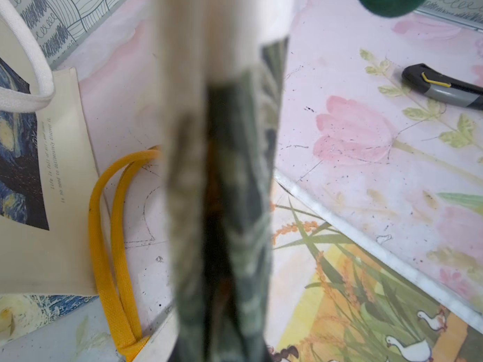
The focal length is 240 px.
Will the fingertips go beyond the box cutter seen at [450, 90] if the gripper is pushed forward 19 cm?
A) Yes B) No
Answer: B
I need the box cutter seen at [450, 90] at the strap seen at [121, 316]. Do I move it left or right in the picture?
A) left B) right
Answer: A
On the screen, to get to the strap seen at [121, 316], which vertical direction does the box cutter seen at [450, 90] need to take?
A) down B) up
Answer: A
